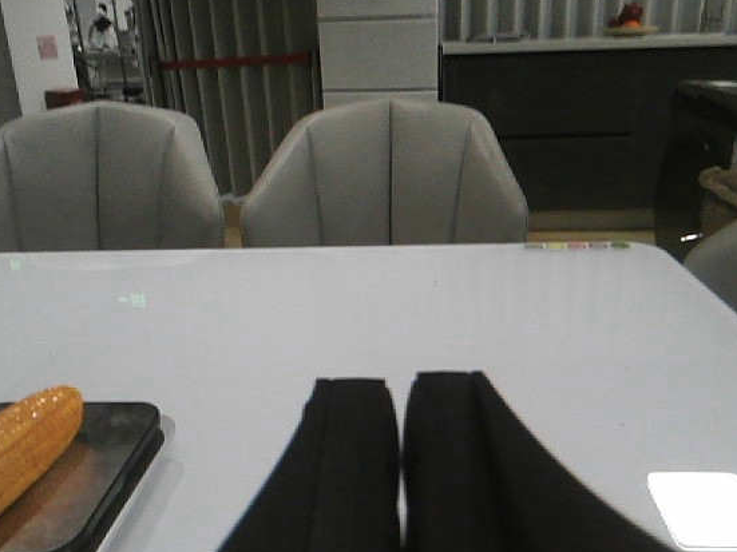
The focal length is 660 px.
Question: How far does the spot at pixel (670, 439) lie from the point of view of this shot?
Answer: Depth: 0.470 m.

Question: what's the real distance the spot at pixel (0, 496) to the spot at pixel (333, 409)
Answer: Roughly 0.330 m.

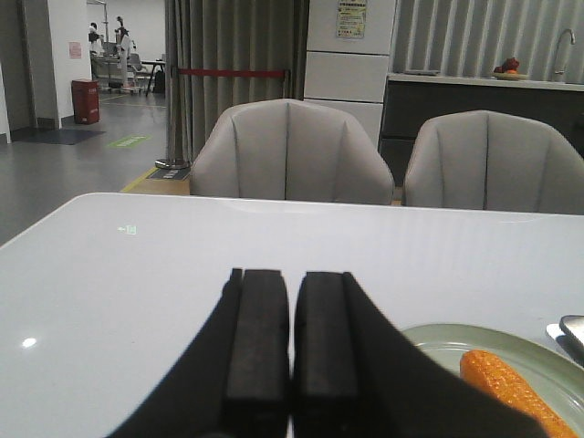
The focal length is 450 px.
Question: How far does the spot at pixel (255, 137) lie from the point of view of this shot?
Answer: Depth: 1.125 m.

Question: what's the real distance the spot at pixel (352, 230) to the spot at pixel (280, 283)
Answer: Roughly 0.653 m.

